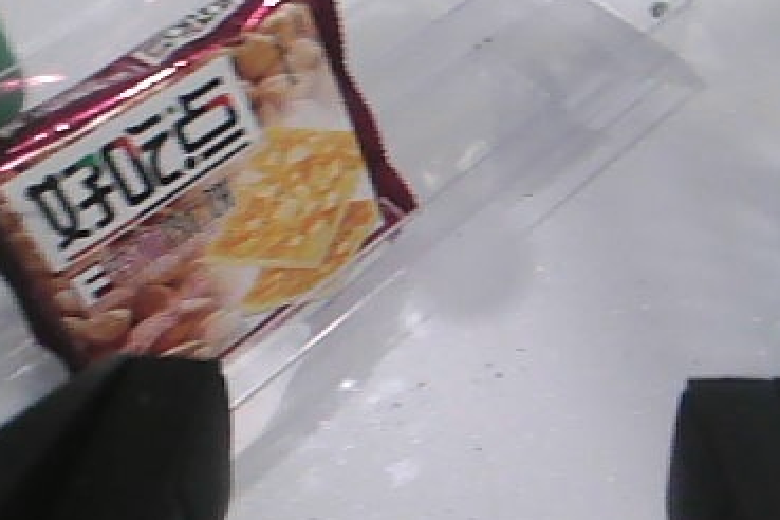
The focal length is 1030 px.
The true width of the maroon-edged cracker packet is 13.7cm.
